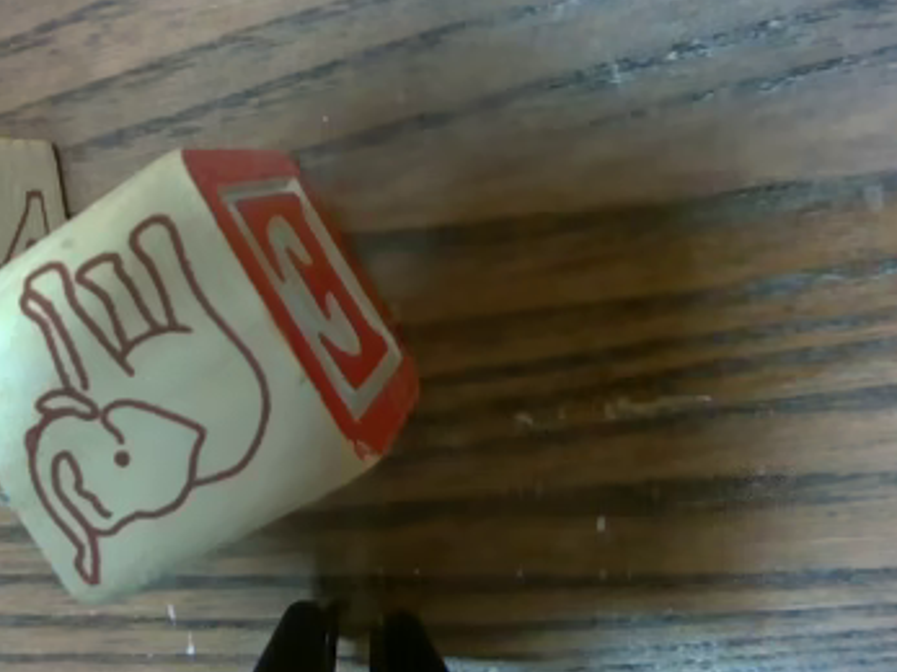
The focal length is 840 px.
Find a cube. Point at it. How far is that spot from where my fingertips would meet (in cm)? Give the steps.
Where the fingertips would meet: pixel (373, 650), depth ≈ 9.5 cm
Cube: pixel (171, 370), depth ≈ 6.7 cm
Ahead = object depth − fingertip depth = 6.7 − 9.5 = -2.8 cm
Right of the fingertips ≈ -1.6 cm
Down from the fingertips ≈ -3.3 cm
Total distance = √(ahead² + right² + down²) = √((-2.8)² + (-1.6)² + (-3.3)²) = 4.6 cm
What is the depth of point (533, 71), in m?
0.09
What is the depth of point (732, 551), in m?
0.09
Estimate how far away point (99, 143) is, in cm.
9.7
